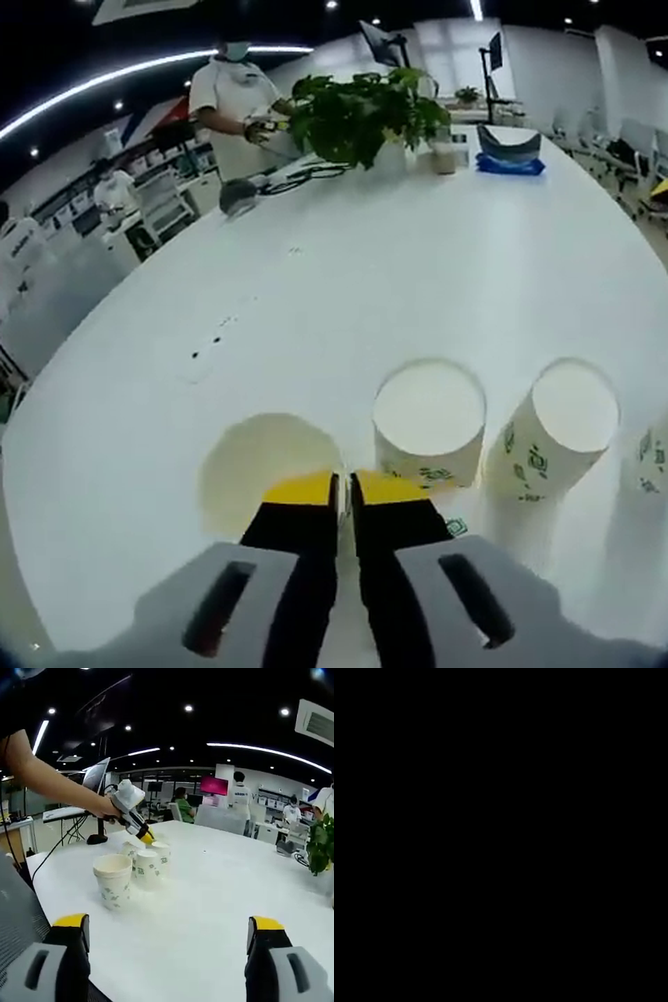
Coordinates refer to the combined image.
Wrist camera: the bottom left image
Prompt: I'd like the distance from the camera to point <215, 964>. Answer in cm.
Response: 14.8 cm

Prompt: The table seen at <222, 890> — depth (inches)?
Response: 13.9 in

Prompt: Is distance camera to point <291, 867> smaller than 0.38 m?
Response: no

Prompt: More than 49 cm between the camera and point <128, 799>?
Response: no

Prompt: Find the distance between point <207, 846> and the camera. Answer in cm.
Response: 71.8 cm

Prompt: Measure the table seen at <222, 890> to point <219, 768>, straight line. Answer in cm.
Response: 534.9 cm

